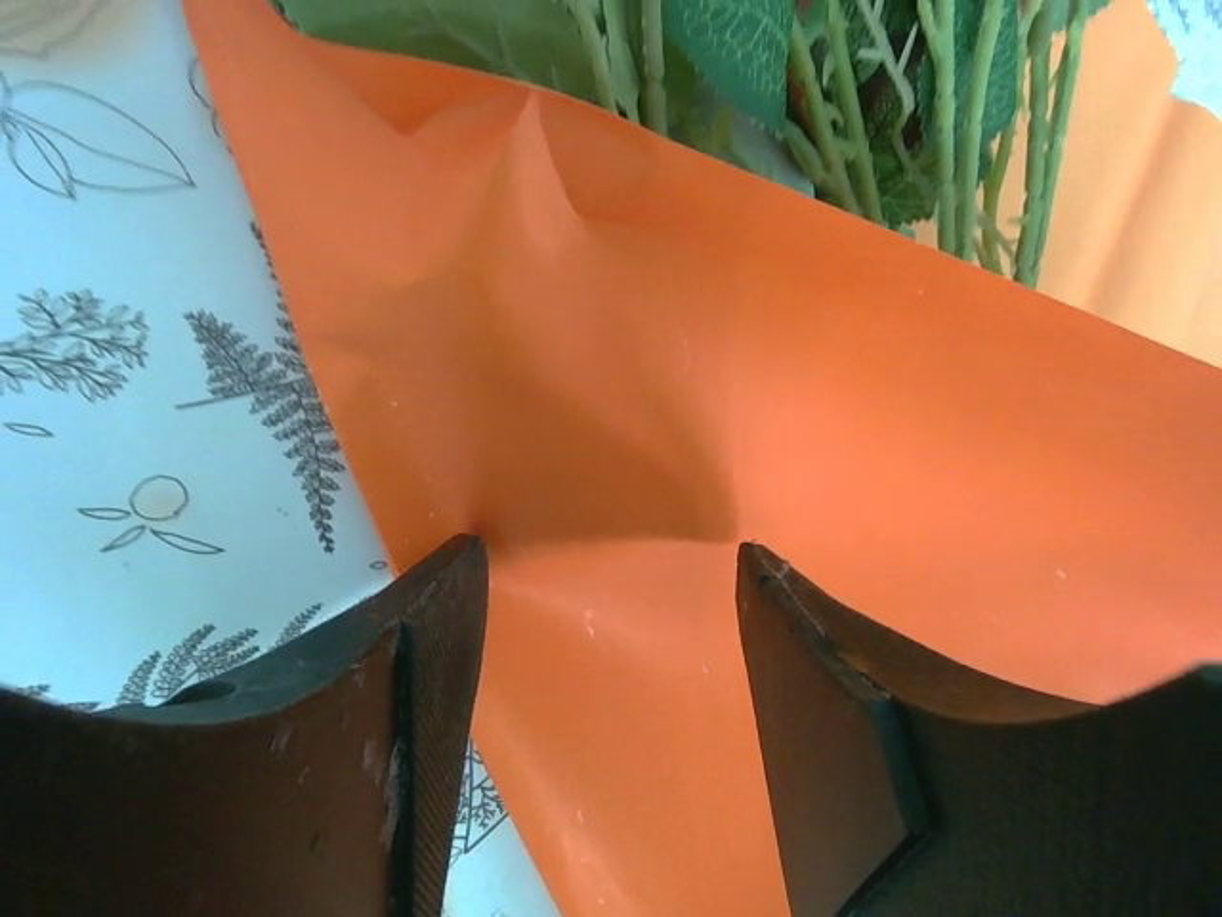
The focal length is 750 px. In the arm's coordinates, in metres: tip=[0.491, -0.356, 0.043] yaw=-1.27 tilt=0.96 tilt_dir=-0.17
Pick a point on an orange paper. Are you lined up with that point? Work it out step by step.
Orange paper: pixel (600, 352)
Where the gripper would land, going straight down: (579, 546)
Gap right in the image: about 0.000 m
Gap up in the image: about 0.040 m
Image right, in the arm's axes = (cos(yaw), sin(yaw)) = (cos(-1.27), sin(-1.27)) = (0.296, -0.955)
Image up, in the arm's axes = (-sin(yaw), cos(yaw)) = (0.955, 0.296)
Move = gap right * image right + gap up * image up = 0.000 * (0.296, -0.955) + 0.040 * (0.955, 0.296) = (0.038, 0.012) m
Target = tip + move = (0.491, -0.356) + (0.038, 0.012) = (0.529, -0.344) m
Distance to move = sqrt(0.038^2 + 0.012^2) = 0.040 m
Lined up (within 0.02 m)? 0.040 >= 0.02, so no
